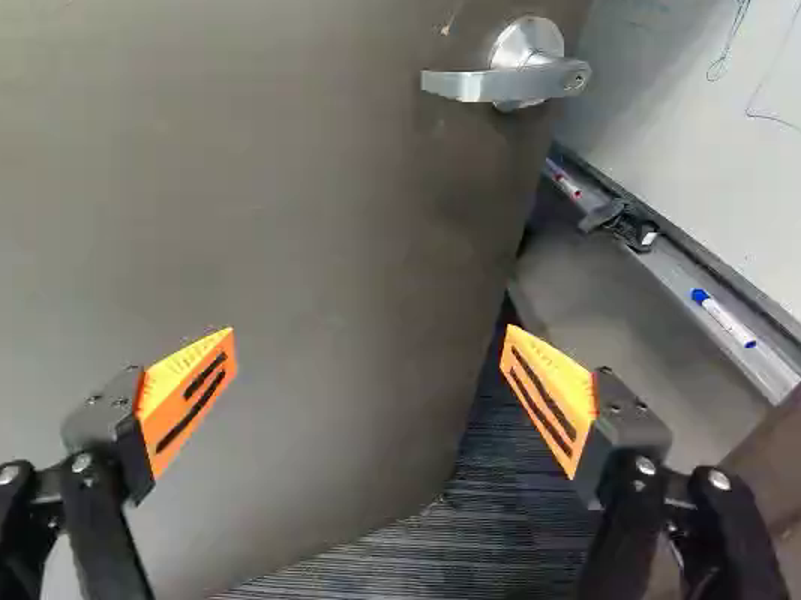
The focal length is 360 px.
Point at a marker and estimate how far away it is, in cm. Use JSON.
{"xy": [743, 336], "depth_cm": 49.8}
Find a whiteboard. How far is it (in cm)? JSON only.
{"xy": [702, 111], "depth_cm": 62.6}
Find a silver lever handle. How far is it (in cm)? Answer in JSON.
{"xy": [533, 71], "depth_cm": 30.4}
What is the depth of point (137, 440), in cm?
11.4
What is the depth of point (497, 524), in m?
0.867
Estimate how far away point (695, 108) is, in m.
0.641
